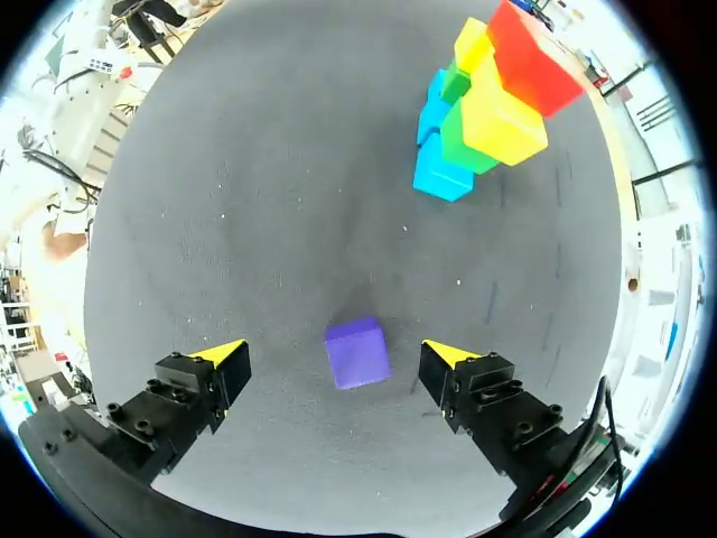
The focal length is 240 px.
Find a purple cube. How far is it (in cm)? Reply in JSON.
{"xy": [356, 353], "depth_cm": 11.4}
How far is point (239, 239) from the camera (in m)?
0.15
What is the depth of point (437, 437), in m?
0.14
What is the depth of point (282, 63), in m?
0.15
